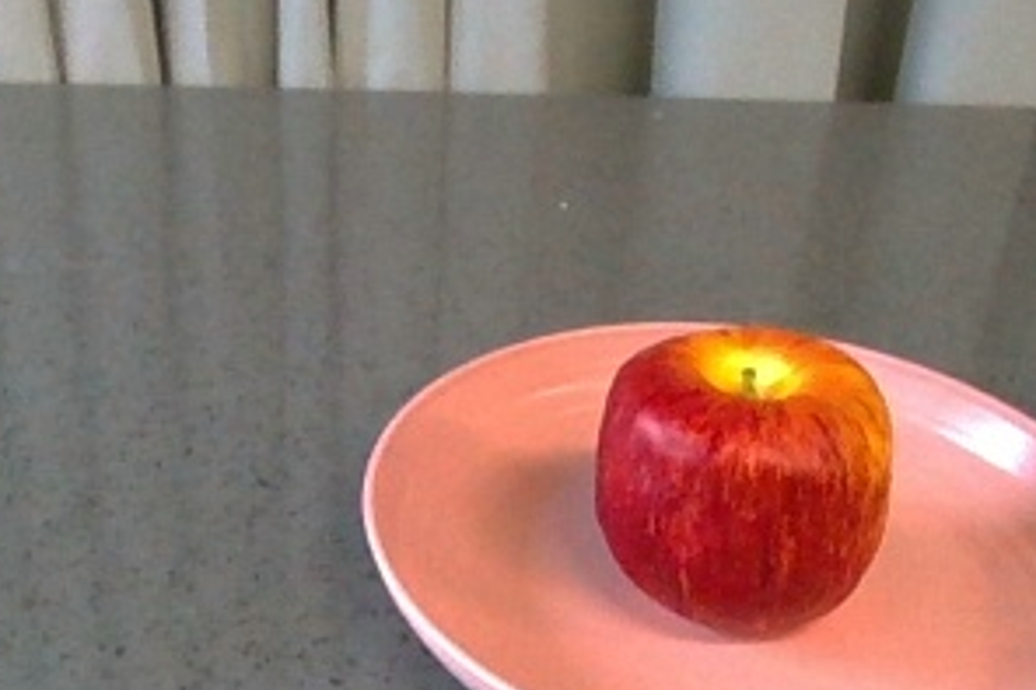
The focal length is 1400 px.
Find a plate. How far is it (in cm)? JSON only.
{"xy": [1013, 653], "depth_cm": 33.2}
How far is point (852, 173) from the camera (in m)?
0.641
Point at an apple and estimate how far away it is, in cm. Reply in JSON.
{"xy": [743, 474], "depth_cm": 30.2}
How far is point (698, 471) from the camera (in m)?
0.306
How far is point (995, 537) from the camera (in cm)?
36.9
